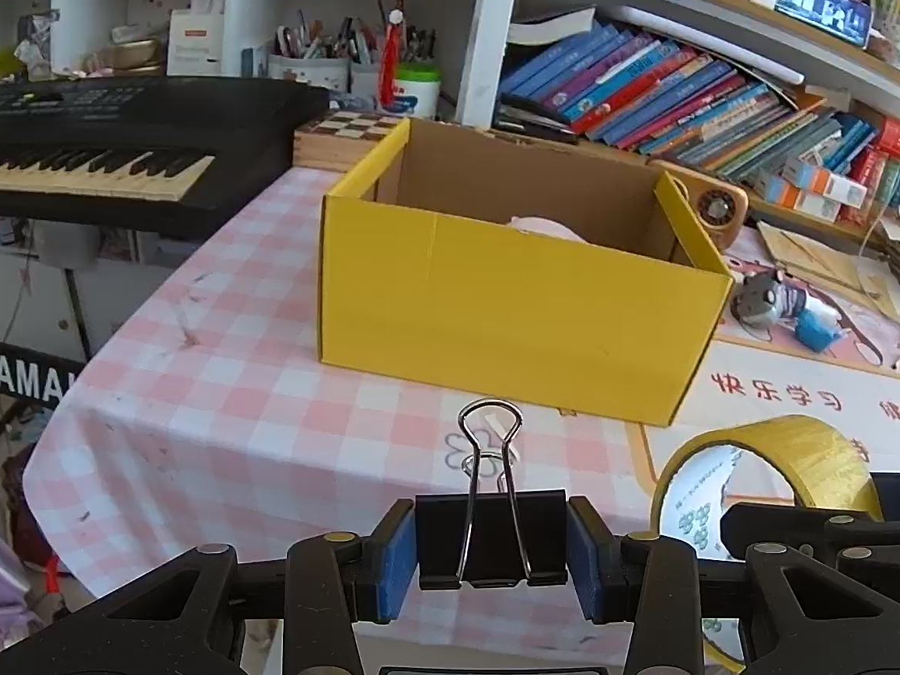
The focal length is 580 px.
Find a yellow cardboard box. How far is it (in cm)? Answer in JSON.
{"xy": [431, 292], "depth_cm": 33.1}
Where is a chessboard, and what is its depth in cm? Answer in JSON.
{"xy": [336, 140], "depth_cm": 63.2}
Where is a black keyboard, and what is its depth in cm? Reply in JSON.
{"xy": [168, 155], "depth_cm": 58.2}
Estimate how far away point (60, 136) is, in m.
0.575
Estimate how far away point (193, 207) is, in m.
0.512
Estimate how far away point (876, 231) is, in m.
0.828
